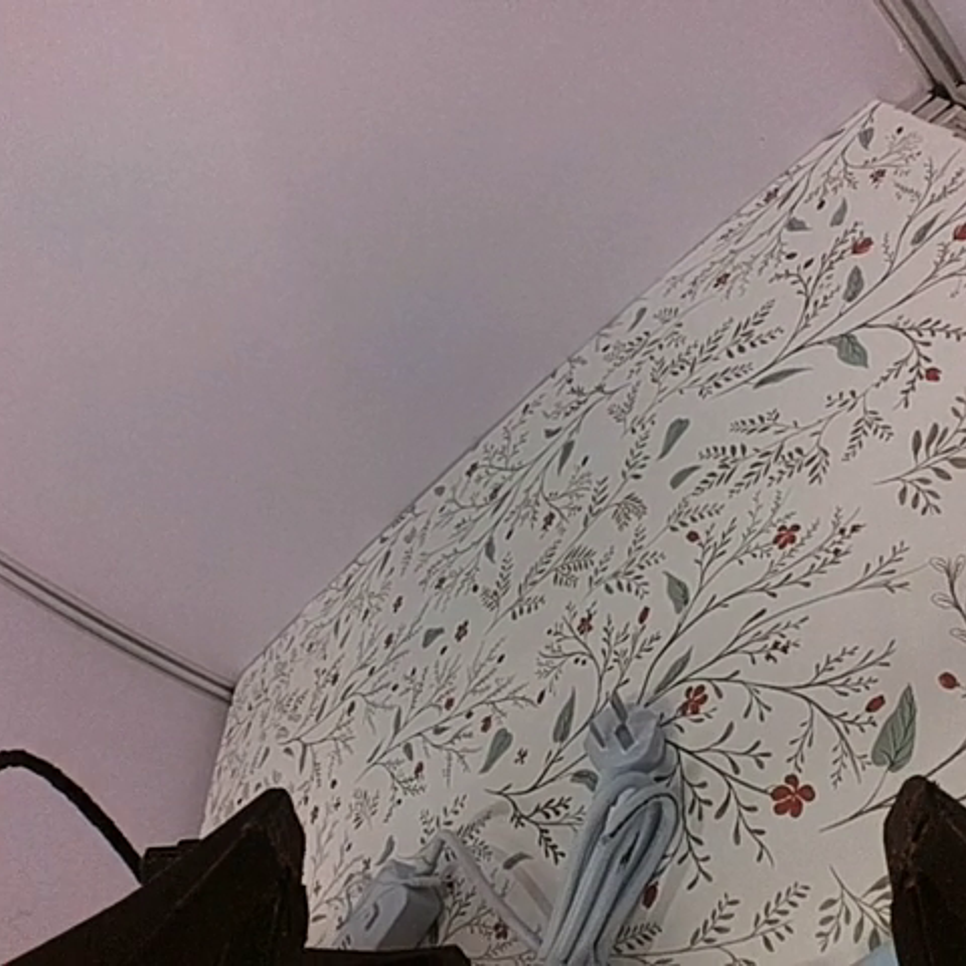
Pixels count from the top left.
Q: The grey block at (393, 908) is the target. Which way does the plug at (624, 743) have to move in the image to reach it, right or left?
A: Left
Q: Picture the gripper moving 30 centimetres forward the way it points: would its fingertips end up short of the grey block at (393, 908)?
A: No
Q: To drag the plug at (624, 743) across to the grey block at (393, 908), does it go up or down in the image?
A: Down
